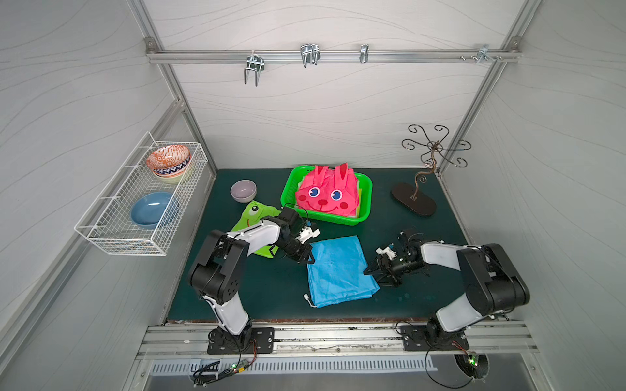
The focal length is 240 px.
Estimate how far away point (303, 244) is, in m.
0.819
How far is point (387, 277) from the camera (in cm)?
79.6
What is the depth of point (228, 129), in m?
1.068
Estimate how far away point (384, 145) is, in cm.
117.2
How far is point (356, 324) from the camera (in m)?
0.793
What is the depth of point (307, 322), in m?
0.792
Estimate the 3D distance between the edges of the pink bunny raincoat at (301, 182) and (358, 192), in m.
0.259
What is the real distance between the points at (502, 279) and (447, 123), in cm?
78.5
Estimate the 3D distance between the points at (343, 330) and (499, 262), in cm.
51.2
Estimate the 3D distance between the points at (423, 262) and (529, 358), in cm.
45.6
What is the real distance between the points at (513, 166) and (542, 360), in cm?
60.6
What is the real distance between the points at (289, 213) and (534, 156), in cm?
79.4
